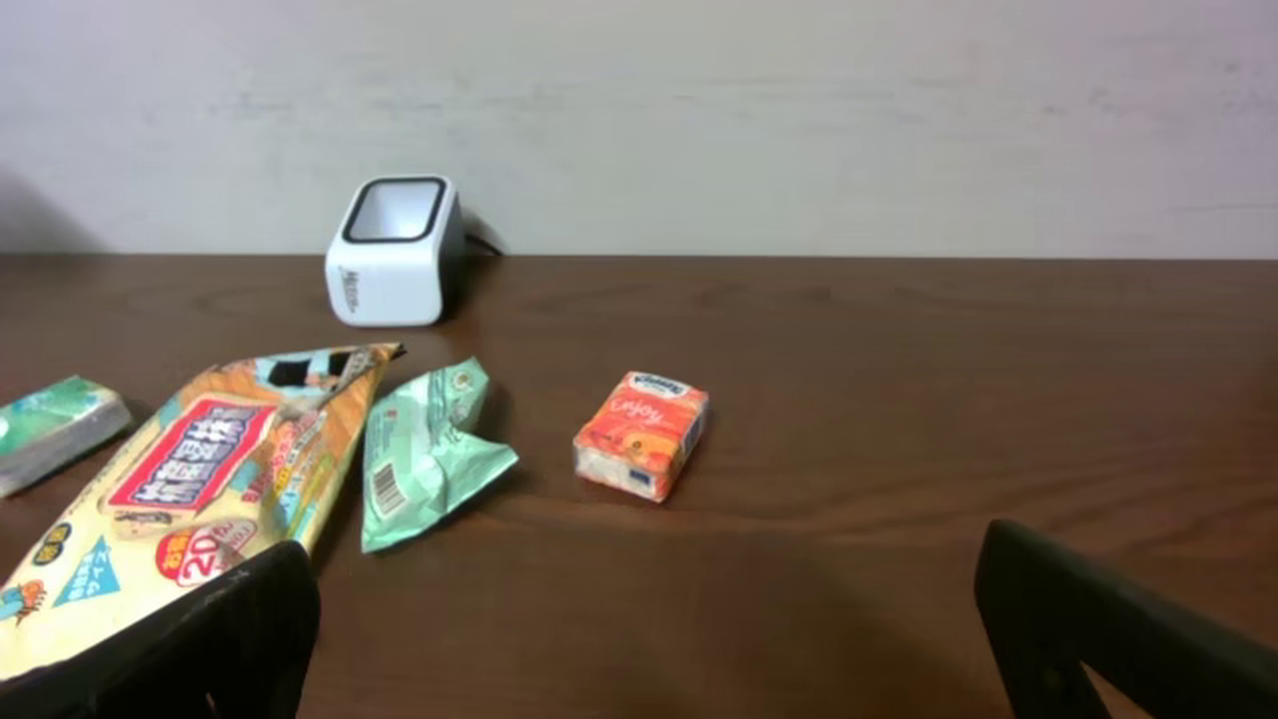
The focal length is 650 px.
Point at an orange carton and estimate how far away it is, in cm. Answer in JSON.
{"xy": [632, 446], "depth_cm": 33.0}
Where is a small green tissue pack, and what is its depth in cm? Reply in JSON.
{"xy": [432, 462], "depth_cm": 31.0}
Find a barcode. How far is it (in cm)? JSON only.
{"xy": [388, 498], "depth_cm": 31.0}
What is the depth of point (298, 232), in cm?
63.8
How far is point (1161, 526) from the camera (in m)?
0.31
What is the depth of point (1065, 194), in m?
0.55
